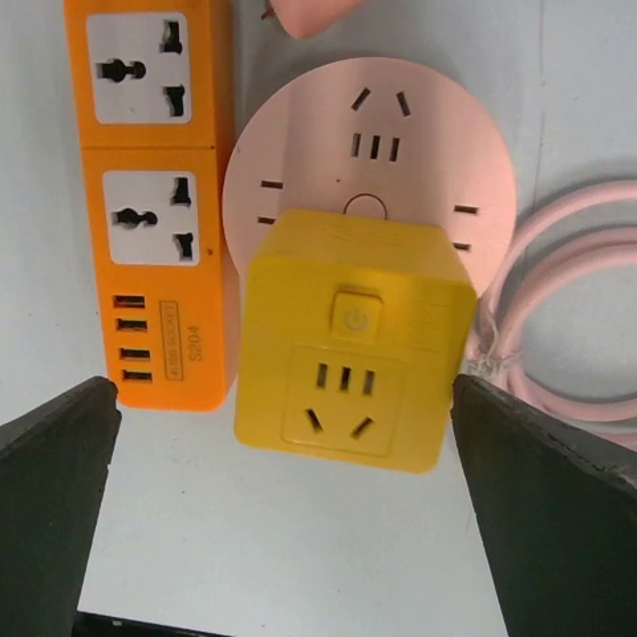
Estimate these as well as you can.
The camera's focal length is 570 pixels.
gripper advance to level with the pink round socket near (382, 106) = 9 cm
distance from fingertips to the yellow cube near (349, 339) = 2 cm
TCP lateral offset to the pink round socket near (382, 106) = Right 3 cm
